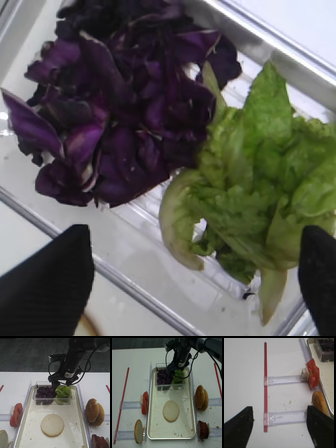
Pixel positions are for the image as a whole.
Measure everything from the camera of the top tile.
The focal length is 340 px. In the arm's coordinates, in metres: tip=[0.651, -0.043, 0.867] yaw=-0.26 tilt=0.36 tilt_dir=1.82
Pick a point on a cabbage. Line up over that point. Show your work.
Cabbage: pixel (118, 119)
Where the gripper would land: (214, 215)
Error right in the image ≈ -0.055 m
Error up in the image ≈ 0.050 m
Image right, in the arm's axes = (cos(yaw), sin(yaw)) = (cos(-0.26), sin(-0.26)) = (0.966, -0.257)
Image up, in the arm's axes = (-sin(yaw), cos(yaw)) = (0.257, 0.966)
Move = error right · image right + error up · image up = -0.055 · (0.966, -0.257) + 0.050 · (0.257, 0.966) = (-0.040, 0.062) m
Goal = tip + move = (0.651, -0.043) + (-0.040, 0.062) = (0.611, 0.019) m
Length of the move = √((-0.040)² + 0.062²) = 0.074 m
Lined up to begin with (within 0.02 m)? 0.074 ≥ 0.02, so no
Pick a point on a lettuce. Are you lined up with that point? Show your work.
Lettuce: pixel (272, 182)
Where the gripper would land: (214, 215)
Error right in the image ≈ 0.028 m
Error up in the image ≈ 0.019 m
Image right, in the arm's axes = (cos(yaw), sin(yaw)) = (cos(-0.26), sin(-0.26)) = (0.966, -0.257)
Image up, in the arm's axes = (-sin(yaw), cos(yaw)) = (0.257, 0.966)
Move = error right · image right + error up · image up = 0.028 · (0.966, -0.257) + 0.019 · (0.257, 0.966) = (0.032, 0.011) m
Goal = tip + move = (0.651, -0.043) + (0.032, 0.011) = (0.683, -0.032) m
Length of the move = √(0.032² + 0.011²) = 0.034 m
Lined up (within 0.02 m)? 0.034 ≥ 0.02, so no
